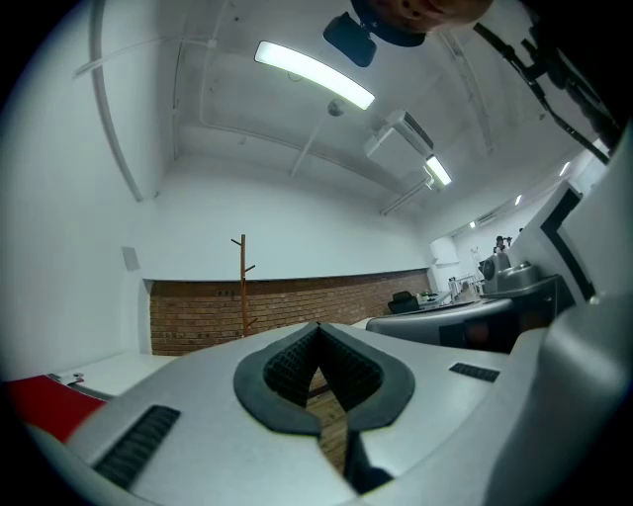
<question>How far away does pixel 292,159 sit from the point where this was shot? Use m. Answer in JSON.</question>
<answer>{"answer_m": 2.0}</answer>
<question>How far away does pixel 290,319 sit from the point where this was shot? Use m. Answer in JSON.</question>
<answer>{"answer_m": 1.6}</answer>
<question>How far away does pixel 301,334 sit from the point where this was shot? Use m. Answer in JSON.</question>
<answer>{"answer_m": 0.1}</answer>
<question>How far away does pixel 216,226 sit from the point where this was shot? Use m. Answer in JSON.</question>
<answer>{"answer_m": 1.4}</answer>
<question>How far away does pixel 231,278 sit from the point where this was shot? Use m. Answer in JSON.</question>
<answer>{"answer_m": 1.3}</answer>
